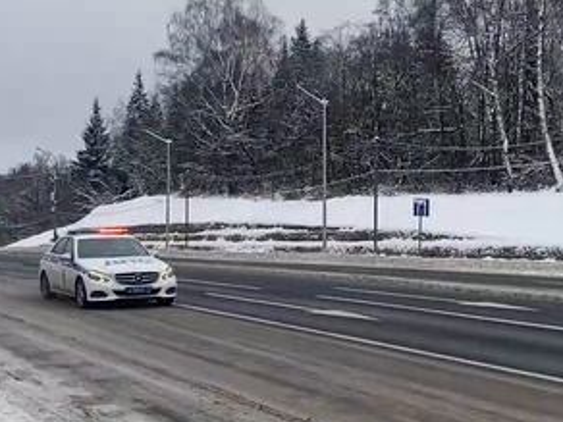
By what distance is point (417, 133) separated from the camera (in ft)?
212

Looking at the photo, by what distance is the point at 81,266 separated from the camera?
63.1ft

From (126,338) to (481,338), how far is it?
5.05 m

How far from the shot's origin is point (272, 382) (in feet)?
33.4

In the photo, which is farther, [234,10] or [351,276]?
[234,10]

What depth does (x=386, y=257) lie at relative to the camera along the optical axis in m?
42.7

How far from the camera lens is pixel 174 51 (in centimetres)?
7765

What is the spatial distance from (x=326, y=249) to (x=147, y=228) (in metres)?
27.9

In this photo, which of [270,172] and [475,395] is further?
[270,172]

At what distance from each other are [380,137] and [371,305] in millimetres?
48189

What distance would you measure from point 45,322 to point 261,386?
7.34 metres

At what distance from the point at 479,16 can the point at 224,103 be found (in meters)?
28.1

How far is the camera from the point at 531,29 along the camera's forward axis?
2014 inches

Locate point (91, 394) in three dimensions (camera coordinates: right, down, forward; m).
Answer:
(-1.83, 1.77, 9.49)

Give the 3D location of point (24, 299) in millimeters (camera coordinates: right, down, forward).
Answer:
(-5556, 1915, 21216)

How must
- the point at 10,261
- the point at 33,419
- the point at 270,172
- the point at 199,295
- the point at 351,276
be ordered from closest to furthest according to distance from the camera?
the point at 33,419, the point at 199,295, the point at 351,276, the point at 10,261, the point at 270,172

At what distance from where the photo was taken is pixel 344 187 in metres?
65.9

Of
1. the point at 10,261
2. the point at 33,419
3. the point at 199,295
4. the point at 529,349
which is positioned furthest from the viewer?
the point at 10,261

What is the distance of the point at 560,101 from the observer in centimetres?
5989

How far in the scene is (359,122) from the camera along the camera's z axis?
70.6 meters

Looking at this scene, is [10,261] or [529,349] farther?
[10,261]

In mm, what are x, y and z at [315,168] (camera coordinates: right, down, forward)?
(2421, -3049, 71126)

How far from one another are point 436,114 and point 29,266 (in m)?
35.4
